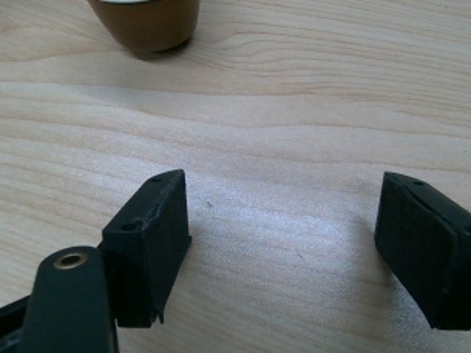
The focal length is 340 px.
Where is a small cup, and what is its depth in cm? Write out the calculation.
Position in the image: (150, 25)
Edges: (105, 26), (195, 26)
Size in pixels = 195 - 105 = 90 px
True size ≈ 3.5 cm
Depth = focal length × true size / size in pixels = 340 × 3.5 / 90 = 13.2 cm
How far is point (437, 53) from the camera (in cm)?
14.9
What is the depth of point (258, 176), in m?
0.117
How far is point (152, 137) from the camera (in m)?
0.125
